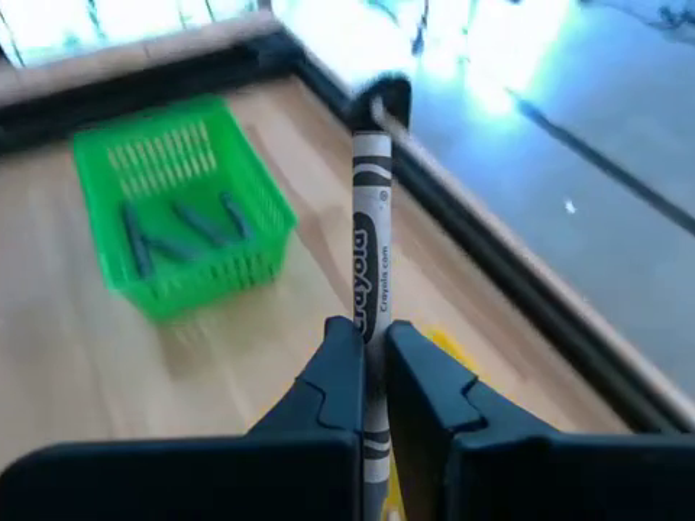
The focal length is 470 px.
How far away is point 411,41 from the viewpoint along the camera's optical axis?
239.5cm

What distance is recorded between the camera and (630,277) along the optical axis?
1443mm

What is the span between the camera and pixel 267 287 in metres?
0.320

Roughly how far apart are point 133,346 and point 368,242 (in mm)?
246

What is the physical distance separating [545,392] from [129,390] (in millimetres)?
243

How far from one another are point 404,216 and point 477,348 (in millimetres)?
120

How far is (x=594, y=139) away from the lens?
189.4cm

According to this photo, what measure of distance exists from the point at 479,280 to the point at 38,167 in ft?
1.242

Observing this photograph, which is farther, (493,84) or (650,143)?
(493,84)

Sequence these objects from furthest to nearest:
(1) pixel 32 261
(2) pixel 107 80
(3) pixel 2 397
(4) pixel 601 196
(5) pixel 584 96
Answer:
(5) pixel 584 96
(4) pixel 601 196
(2) pixel 107 80
(1) pixel 32 261
(3) pixel 2 397

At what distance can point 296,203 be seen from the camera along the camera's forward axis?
1.221ft

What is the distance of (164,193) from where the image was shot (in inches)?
14.73

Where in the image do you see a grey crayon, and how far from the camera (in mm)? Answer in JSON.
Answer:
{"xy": [368, 238], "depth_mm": 94}

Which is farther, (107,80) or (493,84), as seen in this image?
(493,84)

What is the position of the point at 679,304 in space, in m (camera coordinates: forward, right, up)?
(1.378, 0.970, -0.129)

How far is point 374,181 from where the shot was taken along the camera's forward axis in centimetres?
9.3

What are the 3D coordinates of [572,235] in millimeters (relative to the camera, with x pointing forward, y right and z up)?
(1552, 739, 83)

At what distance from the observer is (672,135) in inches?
75.52
